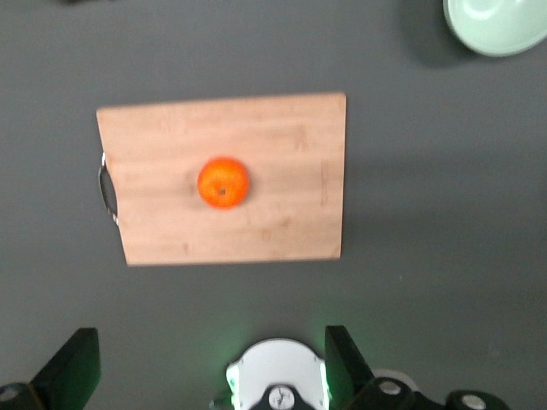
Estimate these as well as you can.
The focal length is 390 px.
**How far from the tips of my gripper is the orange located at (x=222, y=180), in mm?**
339 mm.

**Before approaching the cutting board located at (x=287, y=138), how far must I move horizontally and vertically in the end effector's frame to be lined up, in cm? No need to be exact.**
Right: 8 cm, then up: 12 cm.

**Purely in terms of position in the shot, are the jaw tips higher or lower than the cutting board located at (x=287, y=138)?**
Lower.

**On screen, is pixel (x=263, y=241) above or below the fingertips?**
Above.

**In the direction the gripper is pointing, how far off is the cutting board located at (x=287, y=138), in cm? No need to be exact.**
37 cm.

